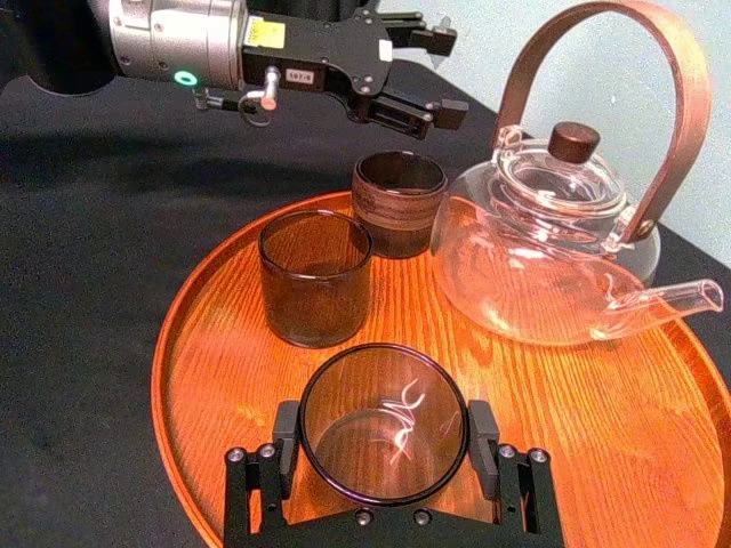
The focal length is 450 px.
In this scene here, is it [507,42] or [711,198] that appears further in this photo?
[507,42]

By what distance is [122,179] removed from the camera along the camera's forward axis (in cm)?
41.8

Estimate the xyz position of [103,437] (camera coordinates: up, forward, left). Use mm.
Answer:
(-80, 227, 135)

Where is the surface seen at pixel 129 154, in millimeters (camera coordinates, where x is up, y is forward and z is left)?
(129, 455, 243)

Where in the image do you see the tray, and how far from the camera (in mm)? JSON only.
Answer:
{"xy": [230, 378], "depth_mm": 255}

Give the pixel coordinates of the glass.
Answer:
(383, 426)

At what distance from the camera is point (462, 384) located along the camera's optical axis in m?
0.265

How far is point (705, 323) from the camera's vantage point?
32.3 cm

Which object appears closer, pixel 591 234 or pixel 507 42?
pixel 591 234

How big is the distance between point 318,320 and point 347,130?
0.341 metres

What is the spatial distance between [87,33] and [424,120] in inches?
8.39

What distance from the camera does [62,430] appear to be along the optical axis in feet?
0.749

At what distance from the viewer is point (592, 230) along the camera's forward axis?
0.249 meters

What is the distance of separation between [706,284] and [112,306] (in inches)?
13.47

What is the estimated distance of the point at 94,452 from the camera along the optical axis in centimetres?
22.1

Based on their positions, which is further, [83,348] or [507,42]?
[507,42]

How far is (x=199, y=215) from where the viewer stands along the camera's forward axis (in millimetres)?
382

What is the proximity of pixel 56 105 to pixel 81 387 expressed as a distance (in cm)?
45.2

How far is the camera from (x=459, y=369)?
0.896 ft
